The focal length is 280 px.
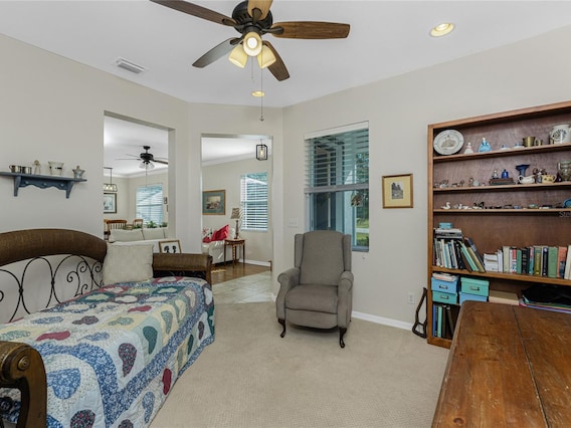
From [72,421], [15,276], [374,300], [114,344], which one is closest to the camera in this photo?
[72,421]

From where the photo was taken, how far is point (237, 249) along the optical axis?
691 centimetres

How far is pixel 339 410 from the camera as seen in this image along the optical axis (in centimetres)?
178

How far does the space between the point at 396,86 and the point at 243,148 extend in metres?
3.70

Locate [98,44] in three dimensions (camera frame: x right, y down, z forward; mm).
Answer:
(-1650, -1488, 2382)

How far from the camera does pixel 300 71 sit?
2941 mm

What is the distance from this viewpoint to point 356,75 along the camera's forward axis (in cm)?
308

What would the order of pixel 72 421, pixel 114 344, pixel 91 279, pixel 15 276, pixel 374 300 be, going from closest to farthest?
1. pixel 72 421
2. pixel 114 344
3. pixel 15 276
4. pixel 91 279
5. pixel 374 300

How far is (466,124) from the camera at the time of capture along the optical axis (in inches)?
102

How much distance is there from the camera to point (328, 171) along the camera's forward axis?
372 cm

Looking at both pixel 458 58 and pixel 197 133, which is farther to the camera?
pixel 197 133

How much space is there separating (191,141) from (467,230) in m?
3.36

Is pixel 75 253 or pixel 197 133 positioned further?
pixel 197 133

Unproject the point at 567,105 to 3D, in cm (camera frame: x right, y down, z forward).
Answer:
(207, -80, 216)

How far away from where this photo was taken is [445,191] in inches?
109

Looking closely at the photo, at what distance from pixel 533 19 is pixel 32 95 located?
4148 mm

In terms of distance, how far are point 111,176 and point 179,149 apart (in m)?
7.06

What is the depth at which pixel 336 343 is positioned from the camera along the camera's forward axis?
269 cm

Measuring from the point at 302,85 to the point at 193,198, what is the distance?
1970 mm

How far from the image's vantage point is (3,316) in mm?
2166

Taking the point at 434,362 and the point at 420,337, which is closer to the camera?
the point at 434,362

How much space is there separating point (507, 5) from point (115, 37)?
303 centimetres

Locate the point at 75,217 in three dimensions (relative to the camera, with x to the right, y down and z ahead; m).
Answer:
(-2.05, 0.03, 2.64)
